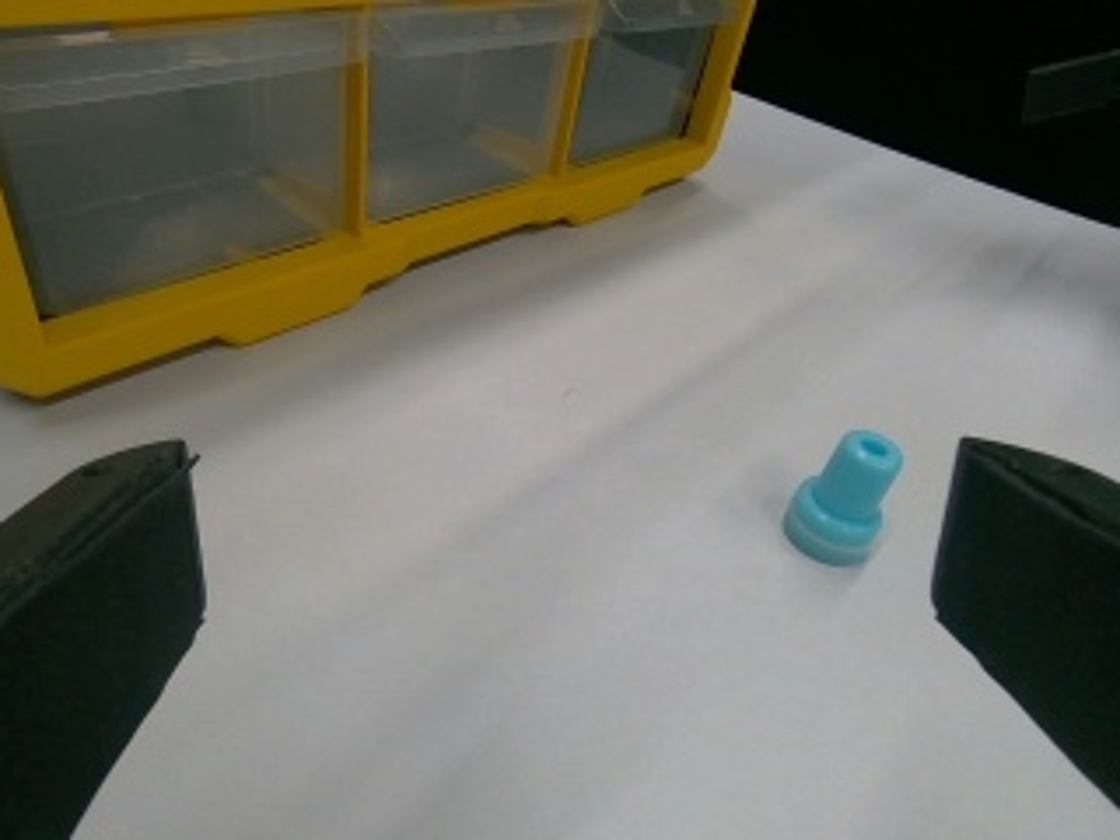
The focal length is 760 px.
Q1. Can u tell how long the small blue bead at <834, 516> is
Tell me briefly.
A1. Roughly 0.040 m.

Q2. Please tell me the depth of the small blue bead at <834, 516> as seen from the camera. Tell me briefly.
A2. Around 0.226 m.

